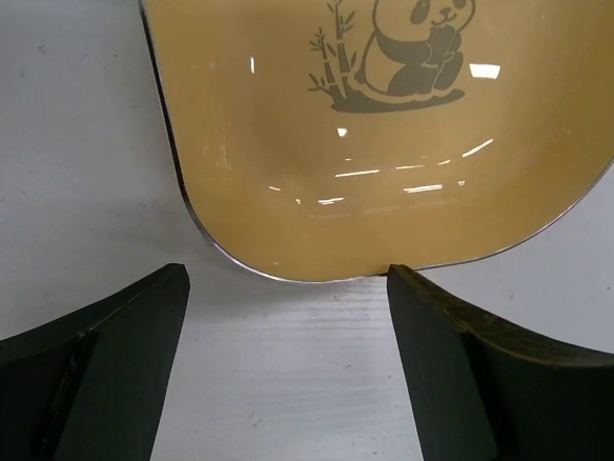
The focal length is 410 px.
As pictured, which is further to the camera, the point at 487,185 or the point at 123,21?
the point at 487,185

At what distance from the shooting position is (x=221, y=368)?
0.172 meters

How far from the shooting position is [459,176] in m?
0.164

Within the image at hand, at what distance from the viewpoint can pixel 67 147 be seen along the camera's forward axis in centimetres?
14.2

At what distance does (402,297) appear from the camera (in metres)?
0.131

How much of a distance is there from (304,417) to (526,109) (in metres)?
0.159

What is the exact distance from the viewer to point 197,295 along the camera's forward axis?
6.40 inches

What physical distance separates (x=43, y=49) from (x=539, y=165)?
0.615ft

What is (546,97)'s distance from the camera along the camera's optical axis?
16.0 cm

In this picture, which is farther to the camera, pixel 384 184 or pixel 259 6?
pixel 384 184

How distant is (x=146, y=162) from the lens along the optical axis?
0.148m

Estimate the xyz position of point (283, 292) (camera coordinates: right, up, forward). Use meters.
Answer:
(-0.010, -0.025, 0.169)

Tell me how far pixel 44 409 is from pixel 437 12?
6.23 inches

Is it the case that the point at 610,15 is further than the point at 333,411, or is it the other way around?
the point at 333,411

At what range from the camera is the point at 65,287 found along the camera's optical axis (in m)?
0.153

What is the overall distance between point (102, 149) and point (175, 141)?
1.12 inches

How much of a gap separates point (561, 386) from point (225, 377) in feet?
0.475

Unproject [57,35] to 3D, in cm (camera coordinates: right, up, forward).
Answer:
(-8.3, 6.5, 13.4)

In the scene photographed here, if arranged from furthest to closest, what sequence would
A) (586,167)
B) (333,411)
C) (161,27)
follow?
(333,411), (586,167), (161,27)

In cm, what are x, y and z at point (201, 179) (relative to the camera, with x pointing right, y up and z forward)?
(-3.7, 1.8, 14.4)

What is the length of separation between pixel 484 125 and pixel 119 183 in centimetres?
14.0

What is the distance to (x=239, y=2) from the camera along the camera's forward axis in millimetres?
132

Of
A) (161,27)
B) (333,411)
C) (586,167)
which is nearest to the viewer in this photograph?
(161,27)
